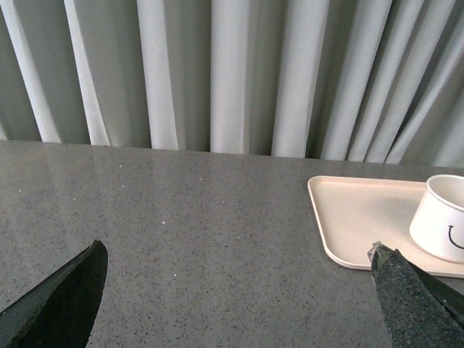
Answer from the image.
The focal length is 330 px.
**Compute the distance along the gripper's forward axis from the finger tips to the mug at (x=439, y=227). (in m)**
0.247

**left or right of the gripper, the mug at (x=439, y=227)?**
right

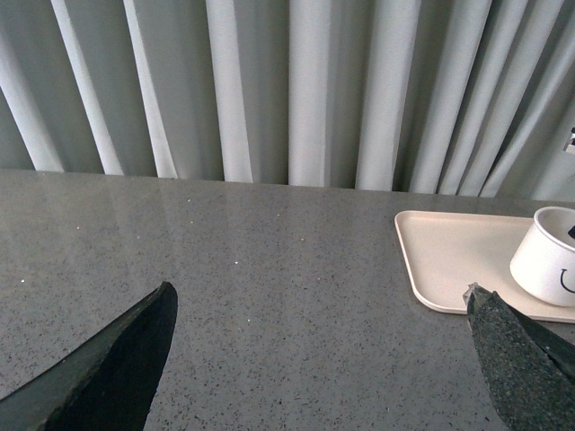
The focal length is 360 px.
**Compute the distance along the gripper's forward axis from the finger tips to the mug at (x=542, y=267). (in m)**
0.245

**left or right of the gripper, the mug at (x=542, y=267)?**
right

